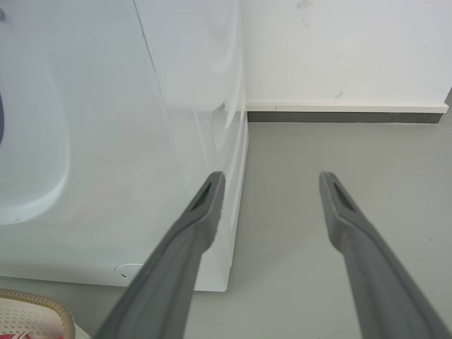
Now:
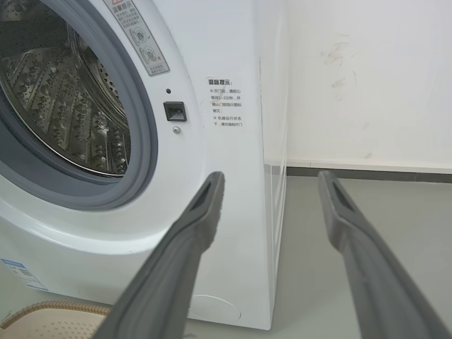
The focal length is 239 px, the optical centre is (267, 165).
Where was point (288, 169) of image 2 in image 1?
[249, 114]
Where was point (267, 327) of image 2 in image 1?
[223, 288]
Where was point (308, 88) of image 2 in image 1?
[267, 7]
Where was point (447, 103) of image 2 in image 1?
[428, 27]
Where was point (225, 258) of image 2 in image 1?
[142, 222]
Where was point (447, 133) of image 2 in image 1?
[425, 66]
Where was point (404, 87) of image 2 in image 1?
[382, 6]
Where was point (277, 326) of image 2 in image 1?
[234, 285]
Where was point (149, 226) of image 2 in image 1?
[30, 186]
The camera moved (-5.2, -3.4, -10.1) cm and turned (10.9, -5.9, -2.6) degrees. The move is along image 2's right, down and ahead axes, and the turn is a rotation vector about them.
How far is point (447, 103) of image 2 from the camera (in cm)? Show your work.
Match in image 1: (428, 27)
Lens distortion: too large to triangulate
Depth: about 73.9 cm
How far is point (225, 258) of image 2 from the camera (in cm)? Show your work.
Match in image 1: (142, 222)
Lens distortion: small
With the camera's turn undone = (142, 222) rotated by (-10.9, 5.9, 2.6) degrees = (162, 263)
Shift in x = 162 - 225 = -63 px
Pixels from centre = 162 - 267 = -105 px
Depth = (focal length * move right - pixels from centre * move ahead) / shift = (239 * (-5.2) - (-105) * (-10.1)) / (-63) = (-1242.8 - 1060.5) / (-63) = -2303.3 / (-63) = 36.6 cm
